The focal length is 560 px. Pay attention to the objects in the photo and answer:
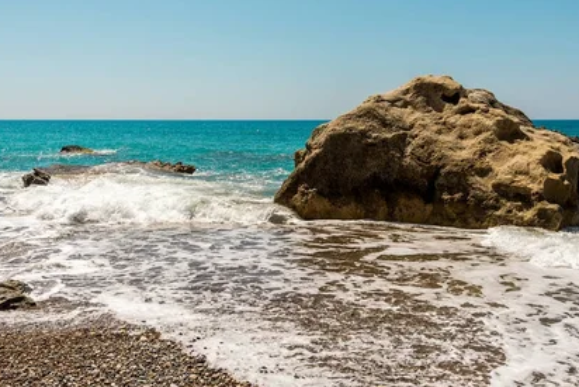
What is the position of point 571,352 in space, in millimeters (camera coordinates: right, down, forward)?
(3040, 1710, 6073)

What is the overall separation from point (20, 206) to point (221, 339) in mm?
13008

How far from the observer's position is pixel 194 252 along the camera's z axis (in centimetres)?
1108

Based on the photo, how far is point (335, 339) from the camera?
20.8 feet

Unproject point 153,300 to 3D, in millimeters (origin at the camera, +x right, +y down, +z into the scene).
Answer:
(-1870, 1470, 7879)

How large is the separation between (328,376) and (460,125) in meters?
10.6

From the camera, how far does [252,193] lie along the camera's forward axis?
1981cm

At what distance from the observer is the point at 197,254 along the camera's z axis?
1095 cm

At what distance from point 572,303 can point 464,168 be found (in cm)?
624

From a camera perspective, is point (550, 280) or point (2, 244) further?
point (2, 244)

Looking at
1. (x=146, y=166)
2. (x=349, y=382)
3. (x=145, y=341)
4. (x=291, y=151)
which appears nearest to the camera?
(x=349, y=382)

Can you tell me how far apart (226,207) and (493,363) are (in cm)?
1056

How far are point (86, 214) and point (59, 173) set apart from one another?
38.9 ft

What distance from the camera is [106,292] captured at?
8.28 m

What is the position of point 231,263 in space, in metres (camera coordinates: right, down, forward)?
(-1.04, 1.25, 10.13)

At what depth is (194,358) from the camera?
5858 mm

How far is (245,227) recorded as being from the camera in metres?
14.0

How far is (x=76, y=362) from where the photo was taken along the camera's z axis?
18.8 ft

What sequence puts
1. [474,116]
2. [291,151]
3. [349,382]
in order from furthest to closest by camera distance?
[291,151] → [474,116] → [349,382]

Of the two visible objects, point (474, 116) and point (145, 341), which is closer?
point (145, 341)

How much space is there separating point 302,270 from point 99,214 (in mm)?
7968

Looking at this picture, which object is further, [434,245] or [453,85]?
[453,85]

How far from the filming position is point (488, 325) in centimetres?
683
